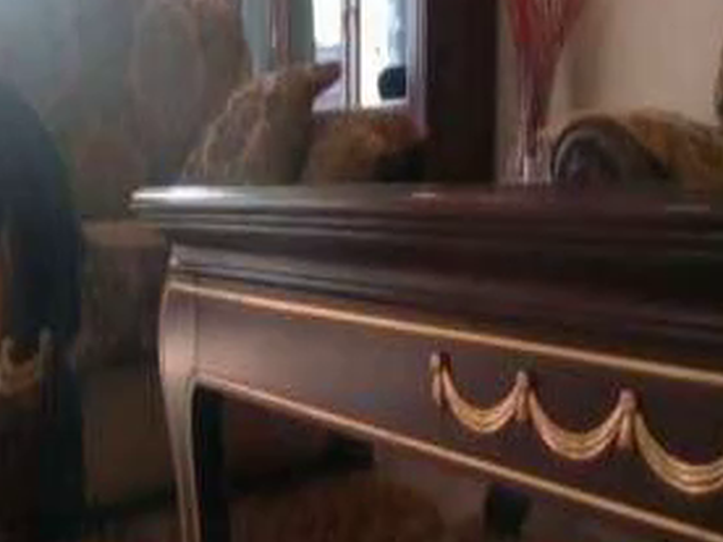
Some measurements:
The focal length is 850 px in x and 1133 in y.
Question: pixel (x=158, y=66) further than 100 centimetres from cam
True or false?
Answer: True.

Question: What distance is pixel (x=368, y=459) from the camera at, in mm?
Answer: 2103 millimetres.

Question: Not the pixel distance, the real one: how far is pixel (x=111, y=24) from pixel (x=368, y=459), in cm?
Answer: 108.4 centimetres.

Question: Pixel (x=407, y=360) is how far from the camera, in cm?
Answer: 90.2 centimetres.

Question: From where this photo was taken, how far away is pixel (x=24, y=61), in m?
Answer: 2.127 metres.

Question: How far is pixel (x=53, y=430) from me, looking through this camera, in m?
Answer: 1.610 metres.

